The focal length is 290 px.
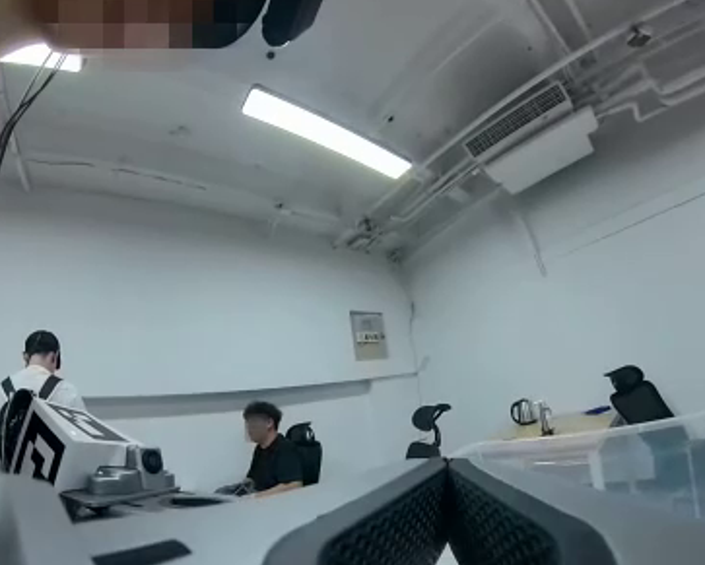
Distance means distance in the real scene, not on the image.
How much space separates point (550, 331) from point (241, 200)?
3.098 meters

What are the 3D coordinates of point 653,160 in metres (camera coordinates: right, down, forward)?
(2.459, -1.187, 1.578)

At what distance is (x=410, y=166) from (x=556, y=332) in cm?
195.9

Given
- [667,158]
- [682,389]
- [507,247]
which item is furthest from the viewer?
[507,247]

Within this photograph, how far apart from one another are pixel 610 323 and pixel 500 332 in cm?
110.8

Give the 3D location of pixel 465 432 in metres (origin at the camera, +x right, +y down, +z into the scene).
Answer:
(1.163, 1.667, 2.818)

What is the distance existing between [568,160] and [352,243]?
8.189ft

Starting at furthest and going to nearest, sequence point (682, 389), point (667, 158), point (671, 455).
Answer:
1. point (667, 158)
2. point (682, 389)
3. point (671, 455)

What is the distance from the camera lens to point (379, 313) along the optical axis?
354.4 cm

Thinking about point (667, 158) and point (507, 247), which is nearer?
point (667, 158)

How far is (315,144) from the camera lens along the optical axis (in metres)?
2.621

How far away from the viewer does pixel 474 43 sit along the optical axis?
5.979 ft

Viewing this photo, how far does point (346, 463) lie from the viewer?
2632 millimetres

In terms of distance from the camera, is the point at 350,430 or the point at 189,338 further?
the point at 350,430

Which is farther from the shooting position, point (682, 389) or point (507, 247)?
point (507, 247)

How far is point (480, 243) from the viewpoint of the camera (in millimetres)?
3039

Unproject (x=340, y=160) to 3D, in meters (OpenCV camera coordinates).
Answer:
(-0.148, -1.155, 2.799)

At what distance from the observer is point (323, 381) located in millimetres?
2828

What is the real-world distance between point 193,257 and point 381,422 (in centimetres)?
244.0

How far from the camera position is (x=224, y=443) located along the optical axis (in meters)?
2.165

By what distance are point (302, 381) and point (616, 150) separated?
367.3cm

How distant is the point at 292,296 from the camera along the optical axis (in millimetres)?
2999

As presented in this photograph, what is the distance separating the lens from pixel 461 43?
5.476 feet
